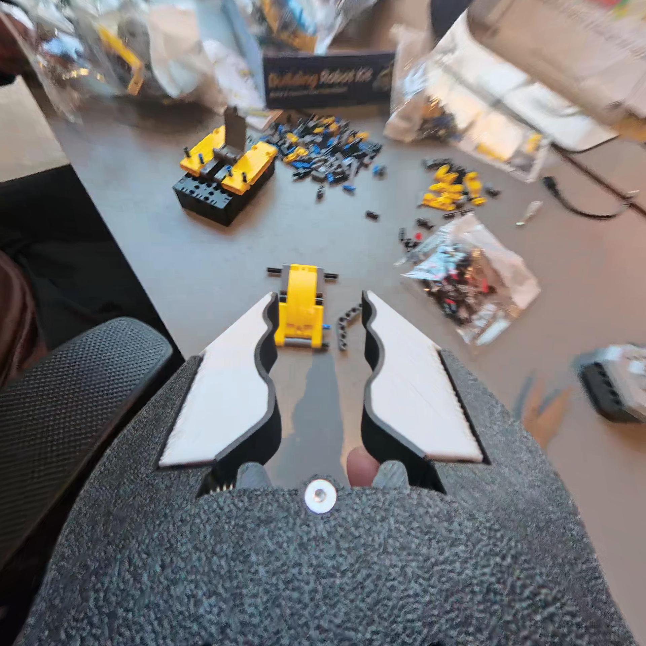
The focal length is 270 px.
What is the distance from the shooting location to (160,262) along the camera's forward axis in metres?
0.256

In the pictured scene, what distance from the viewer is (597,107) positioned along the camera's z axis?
345 millimetres

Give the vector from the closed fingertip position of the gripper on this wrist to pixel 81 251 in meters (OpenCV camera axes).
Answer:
(-0.316, -0.080, 0.203)

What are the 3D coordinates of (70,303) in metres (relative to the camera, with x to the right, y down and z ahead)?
(-0.282, -0.021, 0.303)

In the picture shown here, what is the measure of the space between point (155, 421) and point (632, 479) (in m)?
0.349

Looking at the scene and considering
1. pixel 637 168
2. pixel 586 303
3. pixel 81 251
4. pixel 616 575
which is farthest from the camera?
pixel 637 168

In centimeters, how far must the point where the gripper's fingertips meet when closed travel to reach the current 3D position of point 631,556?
29.5

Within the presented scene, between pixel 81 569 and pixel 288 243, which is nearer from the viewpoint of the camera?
pixel 81 569

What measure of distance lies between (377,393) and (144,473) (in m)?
0.059

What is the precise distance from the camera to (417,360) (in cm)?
9.1

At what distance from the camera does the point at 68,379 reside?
203mm

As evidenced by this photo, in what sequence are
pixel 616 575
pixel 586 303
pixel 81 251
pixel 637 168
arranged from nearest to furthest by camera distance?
1. pixel 616 575
2. pixel 586 303
3. pixel 81 251
4. pixel 637 168

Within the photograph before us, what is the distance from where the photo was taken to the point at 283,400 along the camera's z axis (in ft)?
0.711

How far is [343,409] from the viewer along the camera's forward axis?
0.219 m

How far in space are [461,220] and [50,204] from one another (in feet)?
1.860

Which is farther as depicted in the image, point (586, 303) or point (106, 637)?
point (586, 303)

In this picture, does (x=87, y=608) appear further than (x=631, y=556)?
No

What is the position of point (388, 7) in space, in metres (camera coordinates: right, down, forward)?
(0.102, -0.492, 0.422)

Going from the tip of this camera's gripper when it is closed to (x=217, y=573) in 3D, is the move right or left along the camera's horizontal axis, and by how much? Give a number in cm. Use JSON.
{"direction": "left", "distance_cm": 1.6}

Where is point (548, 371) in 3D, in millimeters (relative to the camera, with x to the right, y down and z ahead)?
(213, 46, 256)

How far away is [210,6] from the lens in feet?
1.543

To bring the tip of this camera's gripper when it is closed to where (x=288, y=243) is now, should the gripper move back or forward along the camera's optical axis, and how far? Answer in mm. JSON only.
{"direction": "forward", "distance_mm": 130}

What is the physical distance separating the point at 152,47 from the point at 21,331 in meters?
0.311

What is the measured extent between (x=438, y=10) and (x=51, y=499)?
2.002ft

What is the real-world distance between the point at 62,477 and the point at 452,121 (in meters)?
0.544

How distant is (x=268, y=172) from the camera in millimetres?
307

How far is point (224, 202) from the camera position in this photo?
0.865 feet
